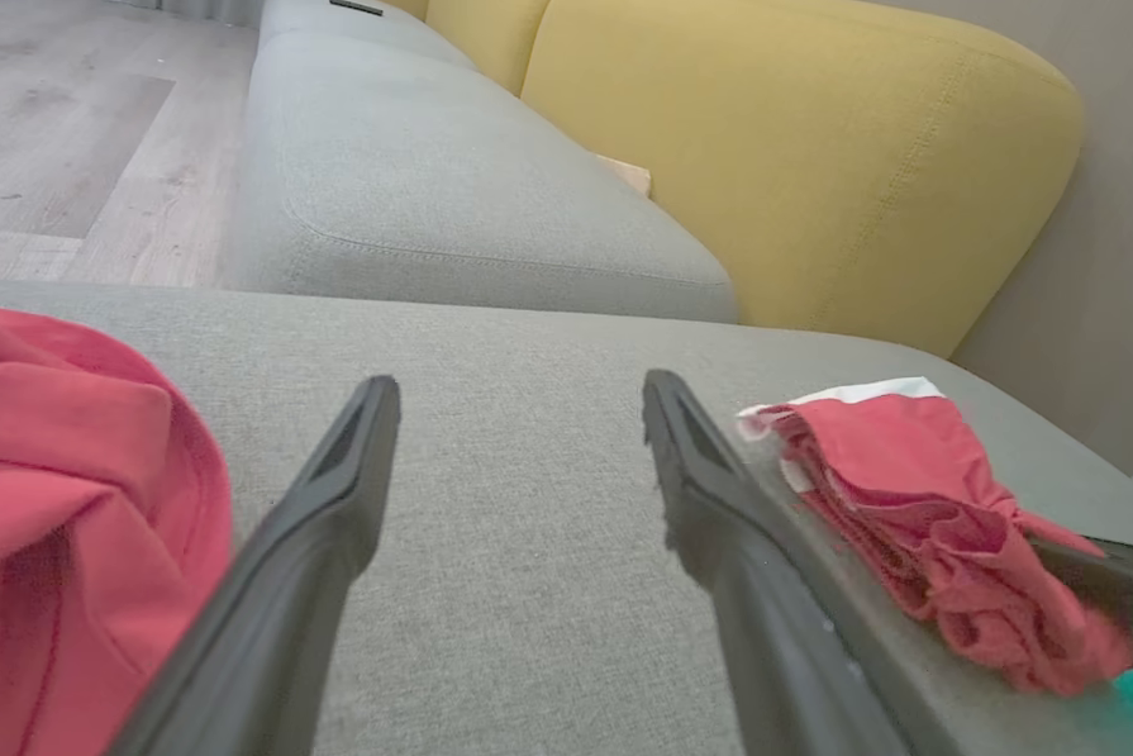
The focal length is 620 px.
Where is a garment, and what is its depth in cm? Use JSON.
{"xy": [885, 461], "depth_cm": 27.9}
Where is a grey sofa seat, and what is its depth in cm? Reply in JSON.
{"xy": [418, 195], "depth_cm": 62.8}
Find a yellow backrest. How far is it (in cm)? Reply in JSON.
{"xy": [851, 132], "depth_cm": 69.4}
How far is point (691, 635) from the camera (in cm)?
22.3
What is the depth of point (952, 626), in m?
0.25
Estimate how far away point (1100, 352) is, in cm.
70.9
